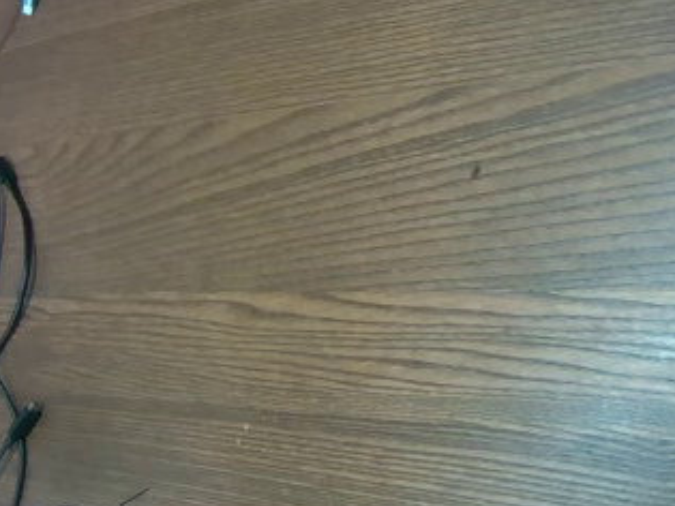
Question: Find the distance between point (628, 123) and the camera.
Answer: About 34.5 cm

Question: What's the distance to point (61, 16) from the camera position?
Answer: About 61.7 cm

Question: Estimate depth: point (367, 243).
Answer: About 41.9 cm

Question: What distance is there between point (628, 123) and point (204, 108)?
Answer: About 29.4 cm

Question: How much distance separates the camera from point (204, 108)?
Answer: About 51.2 cm

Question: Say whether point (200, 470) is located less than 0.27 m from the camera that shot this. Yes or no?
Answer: No

